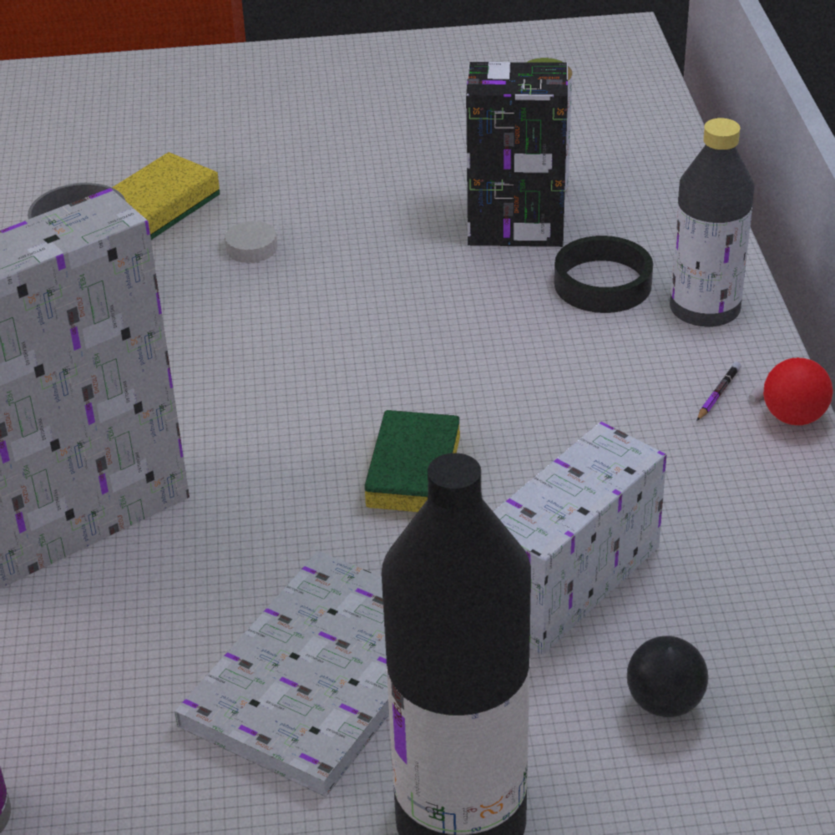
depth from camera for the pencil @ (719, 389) ~151 cm
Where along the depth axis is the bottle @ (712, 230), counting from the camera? ~152 cm
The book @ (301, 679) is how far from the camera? ~125 cm
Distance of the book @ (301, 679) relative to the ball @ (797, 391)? ~48 cm
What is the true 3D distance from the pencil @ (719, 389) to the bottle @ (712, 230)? ~14 cm
